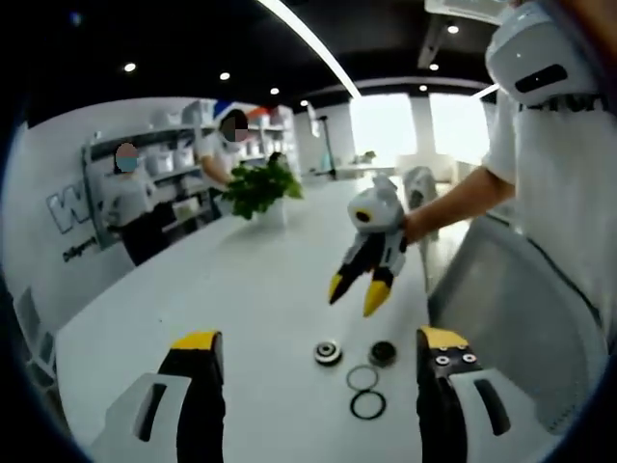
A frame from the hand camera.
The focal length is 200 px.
> Camera distance of the potted plant near (x=255, y=189)? Tell me briefly.
81.2 centimetres or so.
> Let me check the distance from the spot at pixel (x=409, y=177) to the potted plant near (x=255, y=189). Answer in a sentence.
It comes to 86.5 centimetres.
> How far is the spot at pixel (x=190, y=122) from the spot at pixel (x=291, y=369)? Tell me briefly.
About 279.4 centimetres, straight-line.
> Okay, the spot at pixel (x=190, y=122) versus the spot at pixel (x=257, y=257): which one's closer to the camera? Answer in a sentence.
The spot at pixel (x=257, y=257) sits closer.
> Which of the spot at pixel (x=300, y=393) and the spot at pixel (x=351, y=354) is at the front, depth-wise? Tell me briefly.
The spot at pixel (x=300, y=393).
> What's the camera's distance to the spot at pixel (x=291, y=369)? Tell me briefly.
Roughly 26.6 centimetres.
